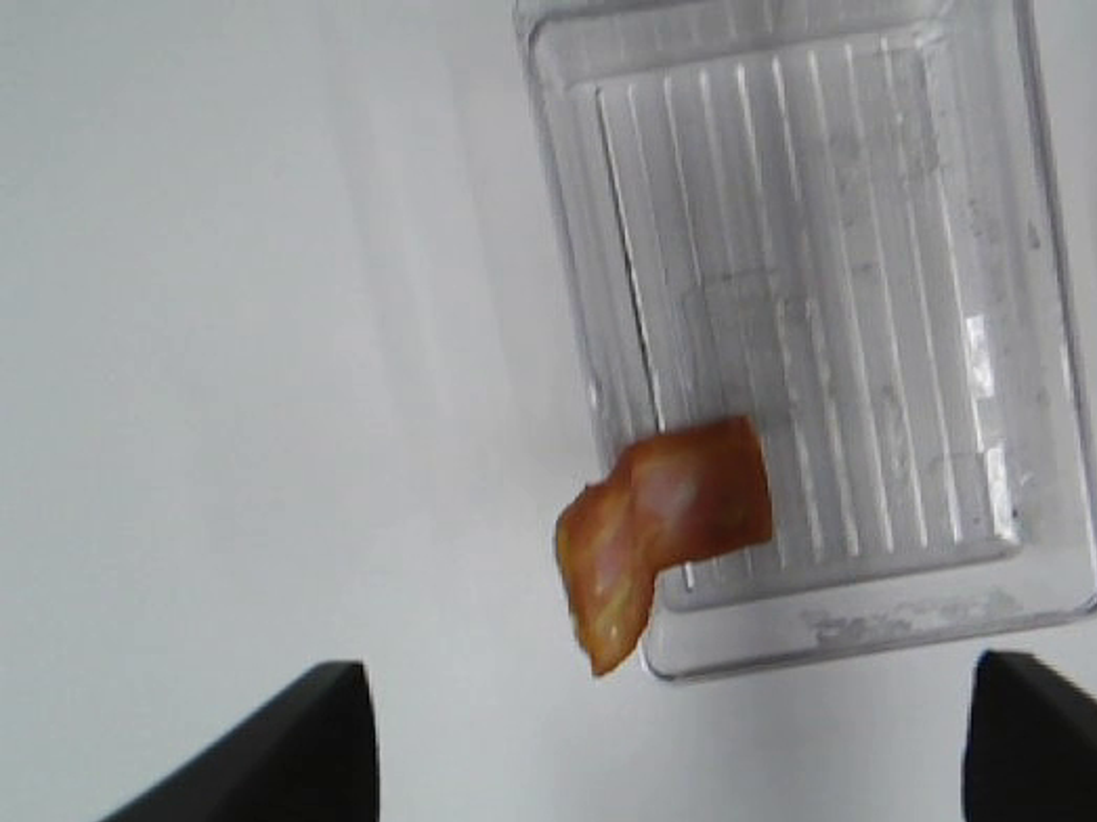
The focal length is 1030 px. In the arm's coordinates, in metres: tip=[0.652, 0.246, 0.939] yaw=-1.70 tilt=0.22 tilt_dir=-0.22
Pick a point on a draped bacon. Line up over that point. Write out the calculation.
Draped bacon: at (661, 516)
Where the gripper would land: (641, 471)
Gap right in the image ≈ 0.007 m
Gap up in the image ≈ -0.017 m
Image right, in the arm's axes = (cos(yaw), sin(yaw)) = (cos(-1.70), sin(-1.70)) = (-0.129, -0.992)
Image up, in the arm's axes = (-sin(yaw), cos(yaw)) = (0.992, -0.129)
Move = gap right × image right + gap up × image up = 0.007 × (-0.129, -0.992) + (-0.017) × (0.992, -0.129) = (-0.018, -0.005) m
Goal = tip + move = (0.652, 0.246) + (-0.018, -0.005) = (0.634, 0.241) m
Distance to move = √((-0.018)² + (-0.005)²) = 0.019 m
Lined up before moving (within 0.02 m)? 0.019 < 0.02, so yes
